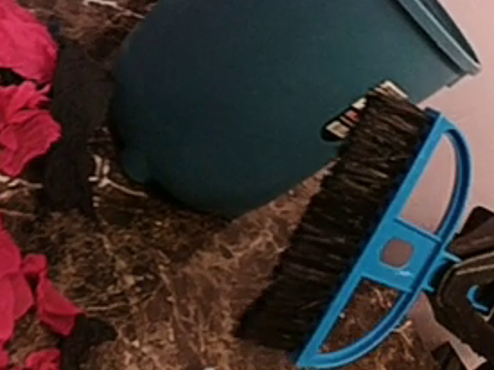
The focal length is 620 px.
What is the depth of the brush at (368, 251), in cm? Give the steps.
Actual size ≈ 10.5 cm
Opposite edges: (306, 366), (442, 117)
Size in pixels = √((442 − 306)² + (366 − 117)²) = 284 px
Depth = focal length × actual size / size in pixels = 620 × 10.5 / 284 = 22.9 cm
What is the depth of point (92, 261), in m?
0.424
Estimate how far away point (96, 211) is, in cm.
45.9
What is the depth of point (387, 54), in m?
0.415
